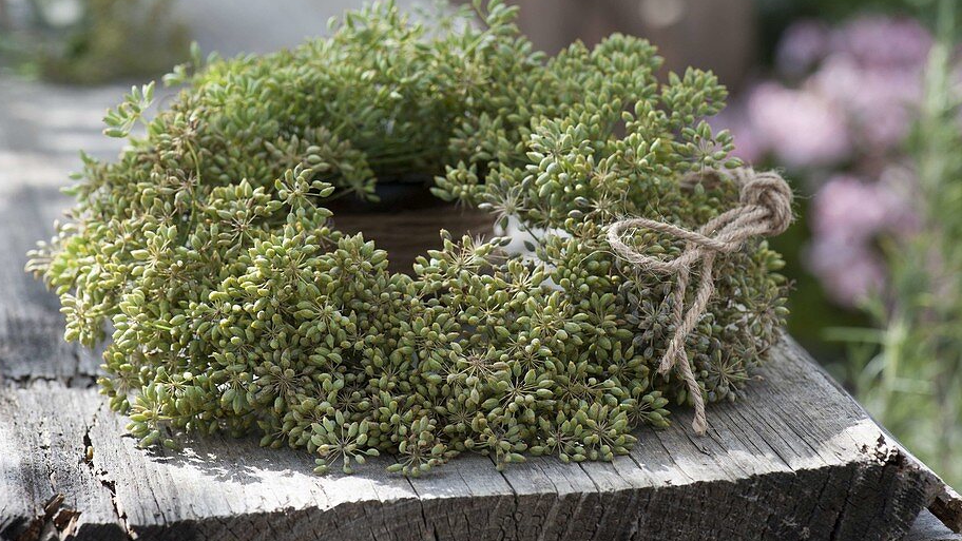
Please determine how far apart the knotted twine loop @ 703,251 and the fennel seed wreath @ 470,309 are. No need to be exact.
Roughly 8 cm

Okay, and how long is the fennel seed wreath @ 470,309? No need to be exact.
Roughly 24 cm

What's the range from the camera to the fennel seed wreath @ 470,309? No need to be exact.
Roughly 62 cm

